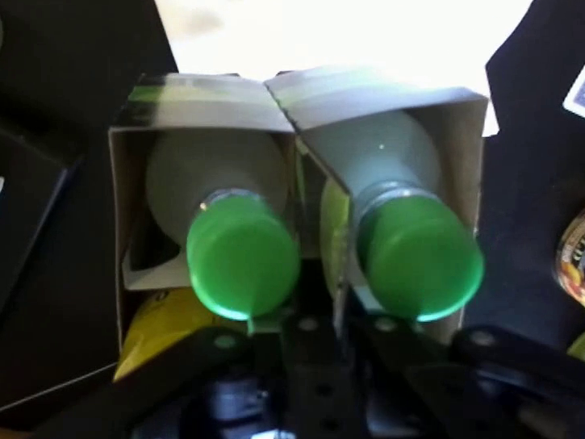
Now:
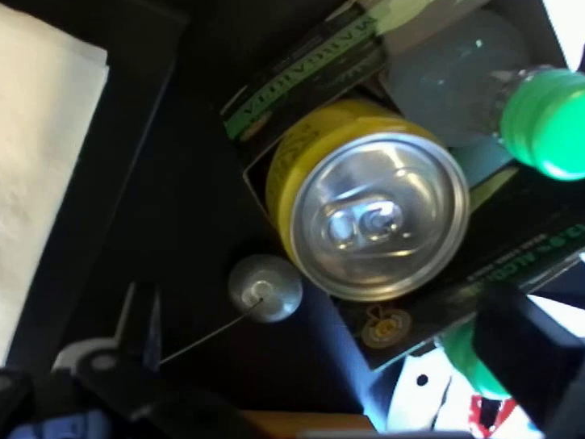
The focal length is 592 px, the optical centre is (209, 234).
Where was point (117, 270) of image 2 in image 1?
[26, 332]
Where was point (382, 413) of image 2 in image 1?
out of view
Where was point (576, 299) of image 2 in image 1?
hidden
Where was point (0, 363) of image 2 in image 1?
out of view
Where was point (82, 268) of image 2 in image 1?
out of view
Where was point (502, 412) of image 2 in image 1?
out of view
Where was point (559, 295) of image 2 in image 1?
hidden
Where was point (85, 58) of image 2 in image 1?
out of view
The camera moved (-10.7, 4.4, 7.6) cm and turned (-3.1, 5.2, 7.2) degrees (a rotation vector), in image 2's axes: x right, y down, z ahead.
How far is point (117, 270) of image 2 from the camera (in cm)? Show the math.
Same point in image 1: (26, 332)
Lens distortion: small
Corrected for the turn = (26, 332) rotated by (3.1, -5.2, -7.2) degrees = (-20, 328)
Parallax in x = -20 - 117 = -137 px
Pixels from centre = -20 - 209 = -229 px
Depth = (focal length * move right - pixels from centre * move ahead) / parallax = (592 * (-10.7) - (-229) * 7.6) / (-137) = (-6334.4 - (-1740.4)) / (-137) = -4594 / (-137) = 33.5 cm
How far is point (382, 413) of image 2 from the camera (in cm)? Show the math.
Same point in image 1: out of view, so can't triangulate
Estimated depth ~ 39.0 cm
